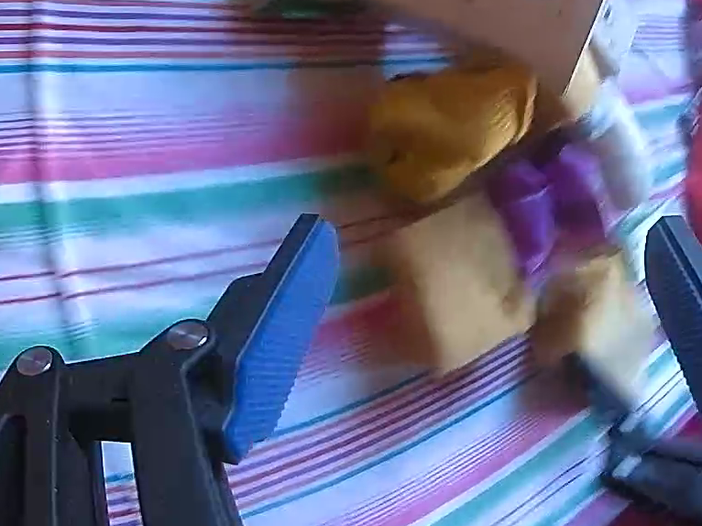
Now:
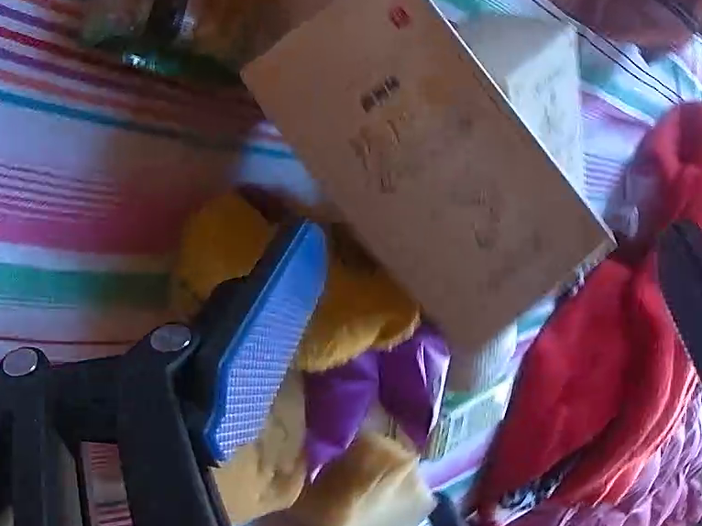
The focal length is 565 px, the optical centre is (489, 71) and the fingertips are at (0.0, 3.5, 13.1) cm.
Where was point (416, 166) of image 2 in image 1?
out of view
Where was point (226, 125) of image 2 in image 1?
[365, 48]
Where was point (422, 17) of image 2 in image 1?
out of view
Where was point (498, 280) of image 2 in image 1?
[565, 10]
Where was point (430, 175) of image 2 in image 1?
out of view
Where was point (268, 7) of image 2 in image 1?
out of view
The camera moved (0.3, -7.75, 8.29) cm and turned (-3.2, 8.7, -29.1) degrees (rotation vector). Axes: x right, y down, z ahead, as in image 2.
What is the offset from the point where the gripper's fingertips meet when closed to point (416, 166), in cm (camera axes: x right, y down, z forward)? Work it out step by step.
Match in image 1: out of view, so can't triangulate
Depth ≈ 13.7 cm
Right of the camera = (x − centre x) × depth ÷ focal length = (416 − 489) × 13.7 ÷ 565 = -1.8 cm
Down from the camera = (y − centre y) × depth ÷ focal length = (166 − 71) × 13.7 ÷ 565 = 2.3 cm
Offset = (right, down, depth) − fingertips = (-1.8, 2.3, 13.7) − (0.0, 3.5, 13.1) = (-1.8, -1.2, 0.6) cm
Between the fingers? maybe
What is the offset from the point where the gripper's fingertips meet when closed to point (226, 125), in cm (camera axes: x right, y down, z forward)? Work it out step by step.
Match in image 1: (365, 48)
Lens distortion: large, but it has little effect on this depth
With the camera's turn undone = (365, 48) rotated by (3.2, -8.7, 29.1) degrees = (311, -67)
Shift in y = -67 − 125 = -192 px
Pixels from centre = -67 − 71 = -138 px
Depth = (focal length × move down − pixels from centre × move ahead) ÷ shift = (565 × (-7.75) − (-138) × 8.29) ÷ (-192) = (-4378.75 − (-1144.02)) ÷ (-192) = -3234.73 ÷ (-192) = 16.8 cm
Right of the camera ≈ -8.4 cm
Down from the camera ≈ 1.7 cm
Offset = (right, down, depth) − fingertips = (-8.4, 1.7, 16.8) − (0.0, 3.5, 13.1) = (-8.4, -1.8, 3.7) cm
Between the fingers? no
